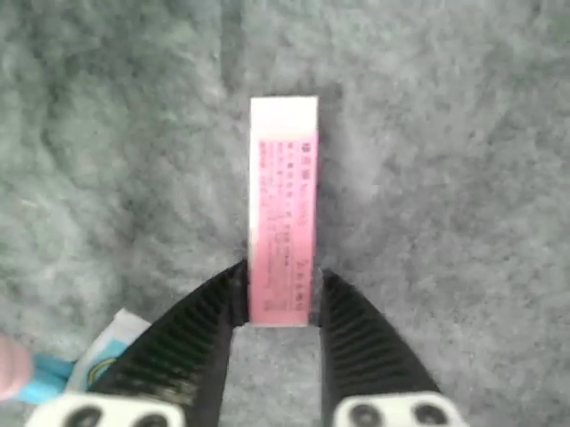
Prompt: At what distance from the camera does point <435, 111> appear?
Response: About 10.7 centimeters.

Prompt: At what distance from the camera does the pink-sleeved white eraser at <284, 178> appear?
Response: About 10.6 centimeters.

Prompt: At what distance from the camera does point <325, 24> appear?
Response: About 10.0 centimeters.

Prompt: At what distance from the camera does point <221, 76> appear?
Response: About 10.3 centimeters.

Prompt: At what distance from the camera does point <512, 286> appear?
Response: About 12.3 centimeters.

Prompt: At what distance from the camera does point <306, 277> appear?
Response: About 11.4 centimeters.

